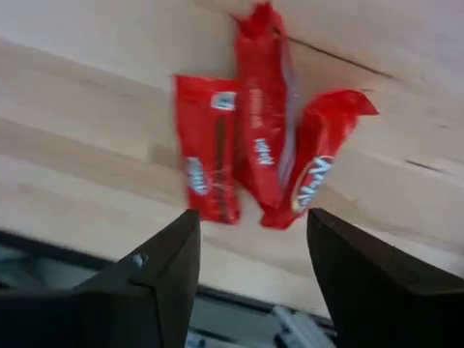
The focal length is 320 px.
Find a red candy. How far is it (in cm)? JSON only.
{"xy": [205, 95], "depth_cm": 13.7}
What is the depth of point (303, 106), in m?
0.147
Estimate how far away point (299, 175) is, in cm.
14.4
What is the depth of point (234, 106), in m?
0.137
